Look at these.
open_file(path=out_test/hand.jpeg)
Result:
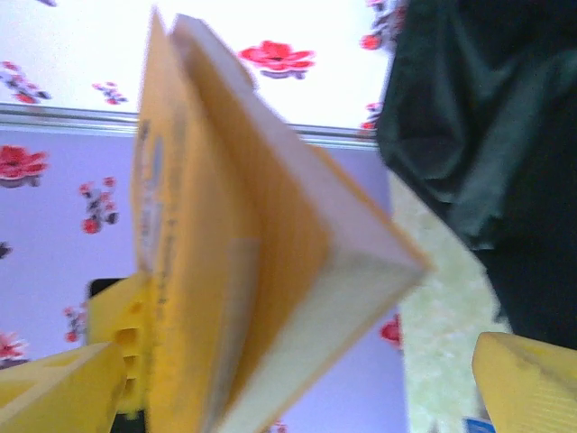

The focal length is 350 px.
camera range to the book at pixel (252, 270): 3 inches
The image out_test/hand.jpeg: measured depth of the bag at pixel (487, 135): 12 inches
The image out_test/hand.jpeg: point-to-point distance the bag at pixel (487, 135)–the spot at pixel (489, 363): 10 inches
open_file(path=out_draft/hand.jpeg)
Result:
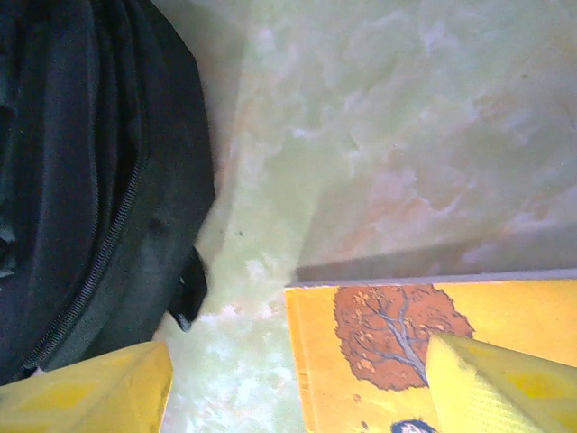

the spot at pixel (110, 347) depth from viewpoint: 9 inches
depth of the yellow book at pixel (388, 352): 7 inches
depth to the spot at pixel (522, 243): 6 inches
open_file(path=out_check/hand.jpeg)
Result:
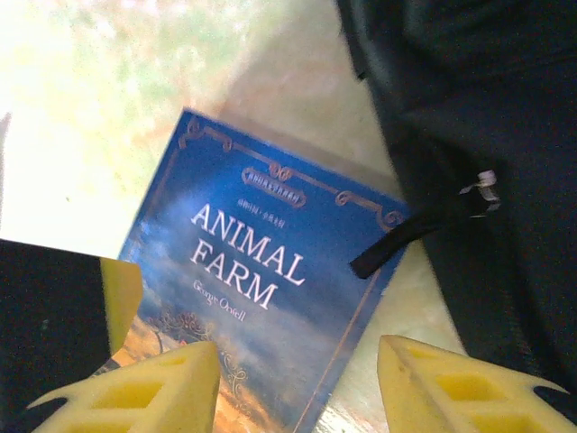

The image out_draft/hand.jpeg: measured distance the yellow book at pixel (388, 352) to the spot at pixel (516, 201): 3 inches
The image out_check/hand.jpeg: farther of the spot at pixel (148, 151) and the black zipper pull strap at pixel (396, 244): the spot at pixel (148, 151)
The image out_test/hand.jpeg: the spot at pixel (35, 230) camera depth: 25 inches
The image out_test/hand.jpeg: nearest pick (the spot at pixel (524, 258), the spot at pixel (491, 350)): the spot at pixel (491, 350)
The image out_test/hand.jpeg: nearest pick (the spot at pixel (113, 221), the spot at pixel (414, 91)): the spot at pixel (414, 91)
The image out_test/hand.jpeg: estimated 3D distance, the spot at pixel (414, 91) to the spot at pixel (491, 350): 16 inches
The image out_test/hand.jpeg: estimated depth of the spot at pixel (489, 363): 3 inches
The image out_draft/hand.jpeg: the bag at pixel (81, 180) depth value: 7 inches
